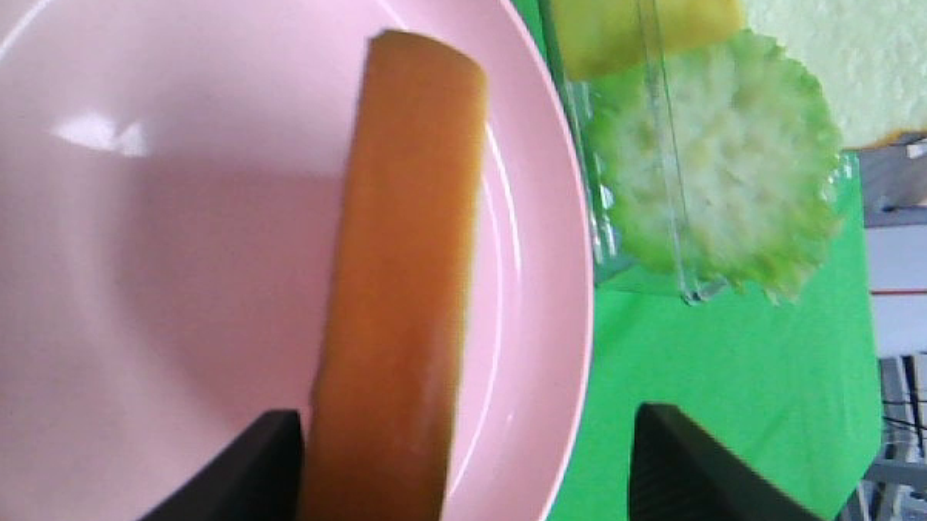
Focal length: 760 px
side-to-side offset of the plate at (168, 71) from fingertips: 6.9 centimeters left
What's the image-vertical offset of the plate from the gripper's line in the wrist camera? 5.0 centimeters up
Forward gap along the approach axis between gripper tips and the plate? 8.4 centimeters
